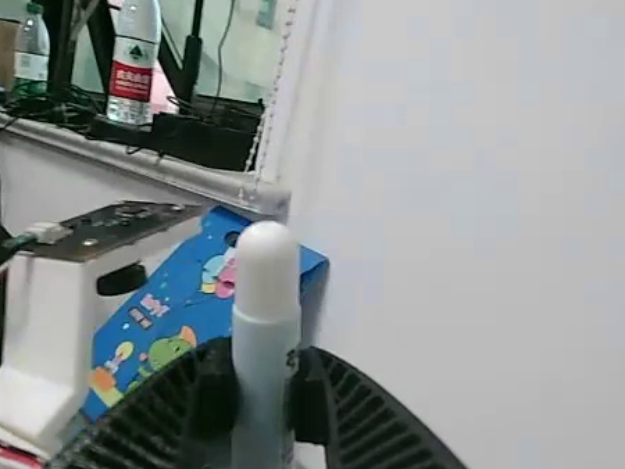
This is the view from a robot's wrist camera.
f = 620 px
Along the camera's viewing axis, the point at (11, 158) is 148 cm out.
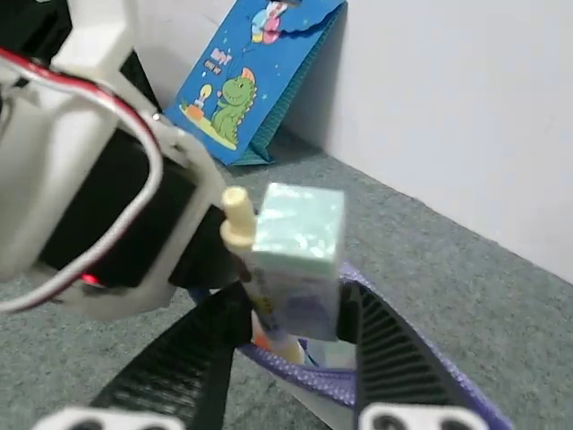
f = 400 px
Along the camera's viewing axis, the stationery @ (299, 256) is 10 cm out.
